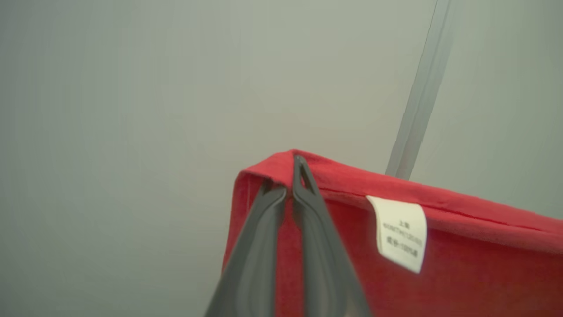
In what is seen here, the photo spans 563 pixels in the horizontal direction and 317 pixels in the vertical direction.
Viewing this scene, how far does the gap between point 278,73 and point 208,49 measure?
98mm

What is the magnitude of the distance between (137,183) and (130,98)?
126 mm

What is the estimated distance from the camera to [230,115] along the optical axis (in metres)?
0.316

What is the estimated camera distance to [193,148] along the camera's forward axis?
1.054 ft

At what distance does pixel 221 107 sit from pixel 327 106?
161 mm

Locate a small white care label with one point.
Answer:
[402,231]

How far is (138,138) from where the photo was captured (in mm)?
295

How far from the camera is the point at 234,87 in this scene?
0.302m

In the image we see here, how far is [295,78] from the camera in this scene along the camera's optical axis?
0.319 meters

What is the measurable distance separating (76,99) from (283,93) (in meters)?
0.265

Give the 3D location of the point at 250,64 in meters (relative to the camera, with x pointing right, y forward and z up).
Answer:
(-0.042, 0.298, 0.121)

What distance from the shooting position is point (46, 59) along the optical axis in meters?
0.232

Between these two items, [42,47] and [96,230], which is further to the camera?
[96,230]

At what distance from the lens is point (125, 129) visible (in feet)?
0.939

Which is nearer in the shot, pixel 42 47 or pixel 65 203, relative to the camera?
pixel 42 47

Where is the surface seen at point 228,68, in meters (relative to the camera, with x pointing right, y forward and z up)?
(-0.070, 0.292, 0.113)

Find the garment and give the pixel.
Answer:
[439, 255]

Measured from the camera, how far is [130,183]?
315 millimetres
